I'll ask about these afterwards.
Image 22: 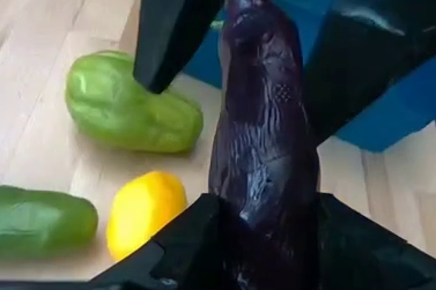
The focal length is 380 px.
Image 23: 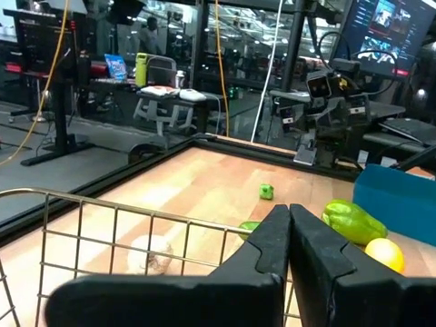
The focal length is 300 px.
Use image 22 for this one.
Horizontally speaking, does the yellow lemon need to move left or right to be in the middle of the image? right
